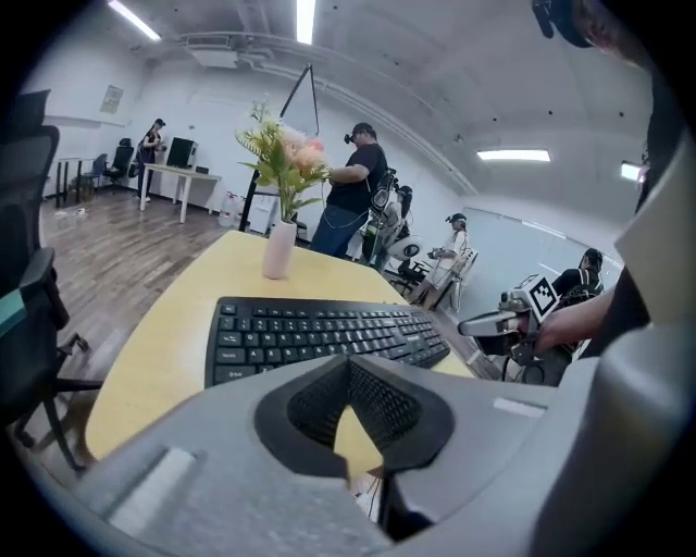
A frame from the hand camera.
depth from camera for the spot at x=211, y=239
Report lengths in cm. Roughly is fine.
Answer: 188 centimetres.
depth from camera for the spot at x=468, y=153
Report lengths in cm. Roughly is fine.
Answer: 242 centimetres.
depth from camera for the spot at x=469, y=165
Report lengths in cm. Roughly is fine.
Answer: 274 centimetres.
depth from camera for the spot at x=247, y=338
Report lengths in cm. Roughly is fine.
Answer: 17 centimetres.
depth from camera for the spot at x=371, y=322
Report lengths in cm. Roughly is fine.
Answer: 30 centimetres.
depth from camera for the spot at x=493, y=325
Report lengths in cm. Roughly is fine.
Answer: 23 centimetres.
